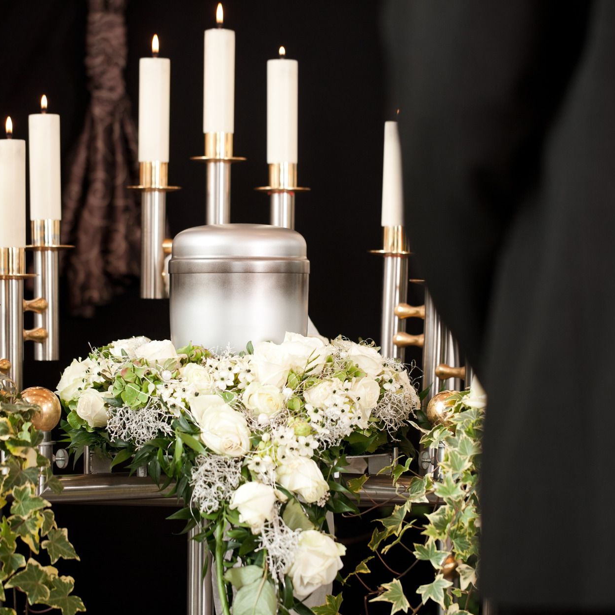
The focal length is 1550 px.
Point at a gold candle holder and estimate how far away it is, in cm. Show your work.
Location: (153, 227)
Opposite edges: (152, 298), (154, 162)
Span in the image = √((154 − 152)² + (298 − 162)²) = 136 px
True span ≈ 22.0 cm
Distance = focal length × true span ÷ span in the image = 1550 × 22.0 ÷ 136 = 250.7 cm
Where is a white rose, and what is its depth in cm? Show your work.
Location: (314, 561)
Opposite edges: (299, 596), (327, 535)
Span in the image = √((327 − 299)² + (596 − 535)²) = 67 px
True span ≈ 7.8 cm
Distance = focal length × true span ÷ span in the image = 1550 × 7.8 ÷ 67 = 180.4 cm
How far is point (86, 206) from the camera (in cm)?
288.3
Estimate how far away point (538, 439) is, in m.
1.402
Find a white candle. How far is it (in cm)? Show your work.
Location: (9, 190)
Opposite edges: (9, 117), (9, 246)
Span in the image = 246 − 117 = 129 px
True span ≈ 19.0 cm
Distance = focal length × true span ÷ span in the image = 1550 × 19.0 ÷ 129 = 228.3 cm
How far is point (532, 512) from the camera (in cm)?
140.4
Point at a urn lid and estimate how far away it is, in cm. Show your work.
Location: (239, 243)
Opposite edges: (172, 242), (306, 245)
Span in the image = √((306 − 172)² + (245 − 242)²) = 134 px
True span ≈ 18.0 cm
Distance = focal length × true span ÷ span in the image = 1550 × 18.0 ÷ 134 = 208.2 cm
